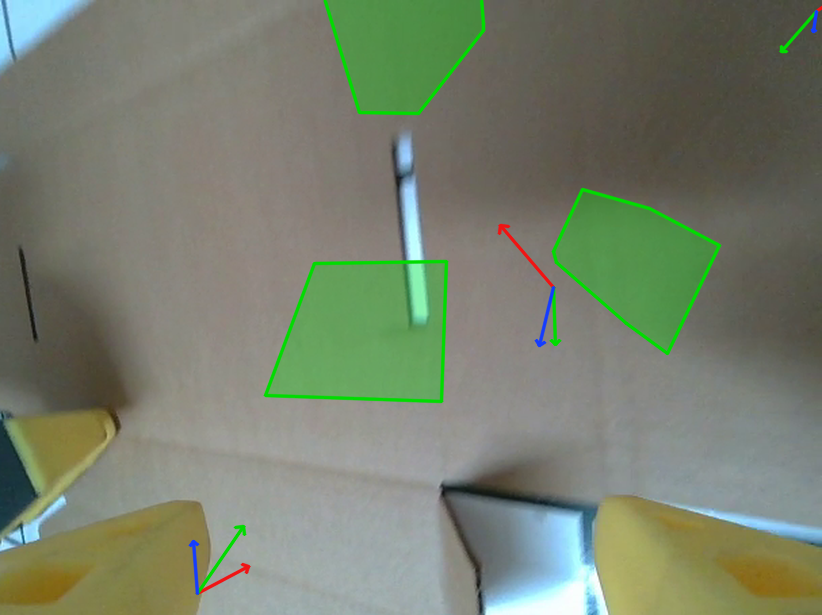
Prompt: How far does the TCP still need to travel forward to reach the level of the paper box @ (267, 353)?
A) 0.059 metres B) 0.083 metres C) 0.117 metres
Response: C

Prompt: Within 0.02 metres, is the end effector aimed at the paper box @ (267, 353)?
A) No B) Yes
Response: A

